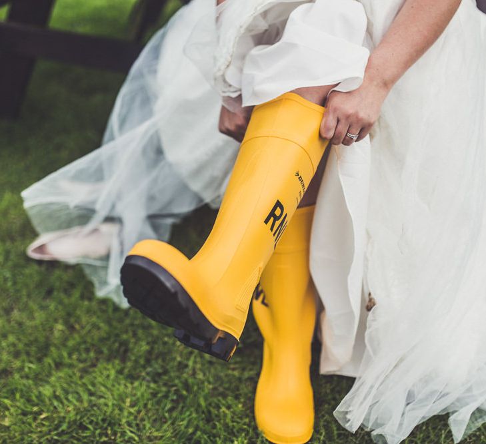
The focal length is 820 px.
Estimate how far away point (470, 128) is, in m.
1.27
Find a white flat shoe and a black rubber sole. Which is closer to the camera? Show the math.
White flat shoe: pixel (73, 243), depth ≈ 173.3 cm
Black rubber sole: pixel (173, 307), depth ≈ 109.7 cm
Compare the depths: 109.7 < 173.3
Answer: black rubber sole
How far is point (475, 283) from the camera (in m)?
1.27
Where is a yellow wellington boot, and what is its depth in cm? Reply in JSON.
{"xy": [233, 232], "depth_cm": 116.1}
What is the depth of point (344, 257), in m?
1.35
